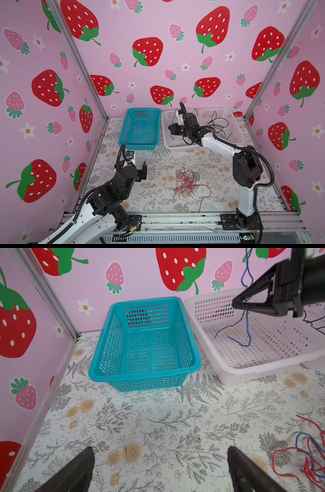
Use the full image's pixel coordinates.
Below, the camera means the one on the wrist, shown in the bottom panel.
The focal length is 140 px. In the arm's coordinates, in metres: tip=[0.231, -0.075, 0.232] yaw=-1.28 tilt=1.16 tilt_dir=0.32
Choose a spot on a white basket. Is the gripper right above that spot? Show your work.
White basket: pixel (246, 371)
Going straight down, the gripper lands at: (169, 483)
Error right in the image: about 0.173 m
Error up in the image: about 0.165 m
Image right, in the arm's axes = (cos(yaw), sin(yaw)) = (cos(-1.28), sin(-1.28)) = (0.287, -0.958)
Image up, in the arm's axes = (-sin(yaw), cos(yaw)) = (0.958, 0.287)
Move = error right * image right + error up * image up = 0.173 * (0.287, -0.958) + 0.165 * (0.958, 0.287) = (0.208, -0.118) m
New position = tip + move = (0.231, -0.075) + (0.208, -0.118) = (0.439, -0.193) m
Distance to move = sqrt(0.208^2 + (-0.118)^2) = 0.239 m
Lined up (within 0.02 m)? 0.239 >= 0.02, so no
